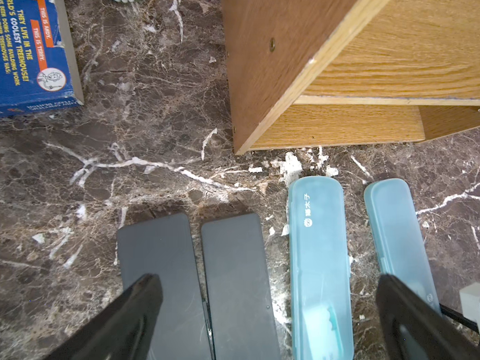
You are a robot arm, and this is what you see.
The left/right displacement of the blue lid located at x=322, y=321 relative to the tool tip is 6.5 cm to the right.
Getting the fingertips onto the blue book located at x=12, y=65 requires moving 24.7 cm to the left, 6.2 cm up and 17.2 cm forward.
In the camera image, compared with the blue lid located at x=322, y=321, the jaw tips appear higher.
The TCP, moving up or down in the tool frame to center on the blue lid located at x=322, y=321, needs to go 20.1 cm down.
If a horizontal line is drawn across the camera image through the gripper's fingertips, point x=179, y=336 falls below it.
